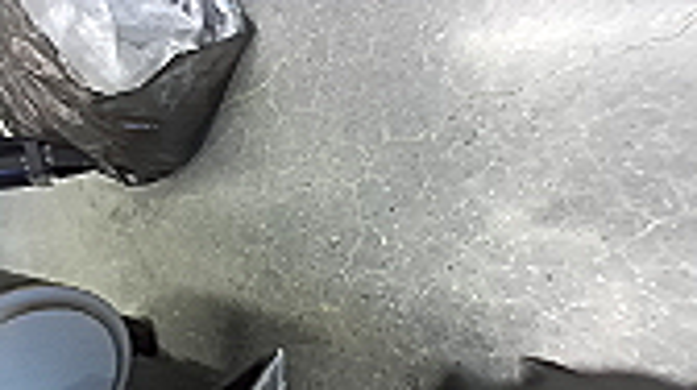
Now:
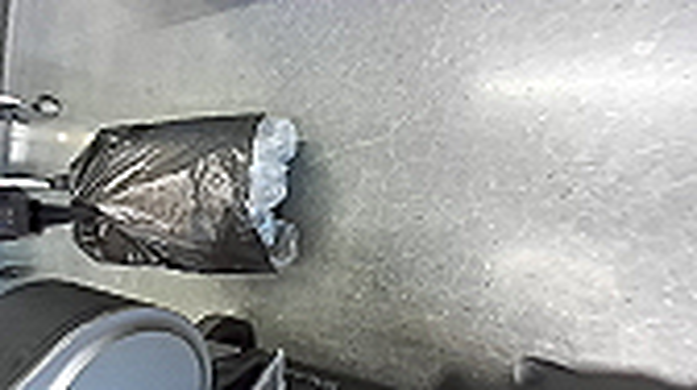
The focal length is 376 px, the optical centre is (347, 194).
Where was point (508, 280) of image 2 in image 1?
[408, 257]
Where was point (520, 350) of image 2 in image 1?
[425, 346]
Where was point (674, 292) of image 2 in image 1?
[607, 264]
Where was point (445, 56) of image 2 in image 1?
out of view
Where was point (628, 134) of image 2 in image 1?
[547, 49]
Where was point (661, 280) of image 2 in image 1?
[591, 248]
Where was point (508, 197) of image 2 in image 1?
[404, 149]
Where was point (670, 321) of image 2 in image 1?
[602, 304]
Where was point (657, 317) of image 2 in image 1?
[586, 299]
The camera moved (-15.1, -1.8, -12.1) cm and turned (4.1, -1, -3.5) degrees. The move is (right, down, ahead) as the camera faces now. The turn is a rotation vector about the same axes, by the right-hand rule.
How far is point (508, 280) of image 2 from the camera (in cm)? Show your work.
Match in image 1: (408, 257)
Lens distortion: small
With the camera's turn undone = (408, 257) rotated by (-4.1, 1, 3.5) degrees = (411, 289)
Shift in x = 411 - 508 = -97 px
Pixels from centre = 411 - 347 = 64 px
Depth = (focal length · move right - pixels from centre · move ahead) / shift = (376 · (-15.1) - 64 · (-12.1)) / (-97) = (-5677.6 - (-774.4)) / (-97) = -4903.2 / (-97) = 50.5 cm
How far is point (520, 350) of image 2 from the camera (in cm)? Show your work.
Match in image 1: (425, 346)
Lens distortion: small
With the camera's turn undone = (425, 346) rotated by (-4.1, 1, 3.5) degrees = (424, 384)
Shift in x = 424 - 520 = -96 px
Pixels from centre = 424 - 347 = 77 px
Depth = (focal length · move right - pixels from centre · move ahead) / shift = (376 · (-15.1) - 77 · (-12.1)) / (-96) = (-5677.6 - (-931.7)) / (-96) = -4745.9 / (-96) = 49.4 cm
